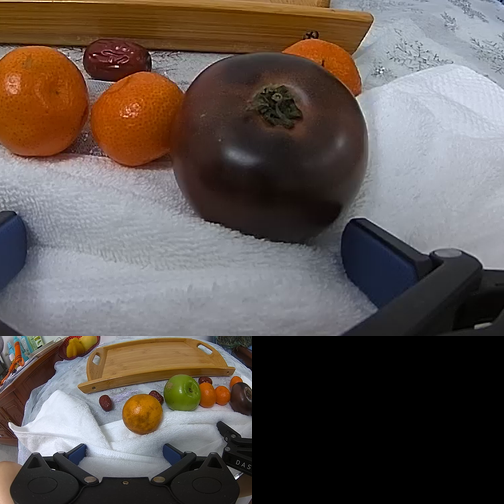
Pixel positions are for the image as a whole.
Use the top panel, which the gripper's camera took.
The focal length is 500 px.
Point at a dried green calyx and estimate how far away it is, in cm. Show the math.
Pixel: (276, 106)
Opposite edges: (260, 89), (295, 123)
Apparent span = √((295 − 260)² + (123 − 89)²) = 49 px
True span ≈ 1.5 cm
Depth = focal length × true span ÷ apparent span = 500 × 1.5 ÷ 49 = 15.3 cm
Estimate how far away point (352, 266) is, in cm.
12.7
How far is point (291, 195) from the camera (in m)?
0.137
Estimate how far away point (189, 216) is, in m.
0.153
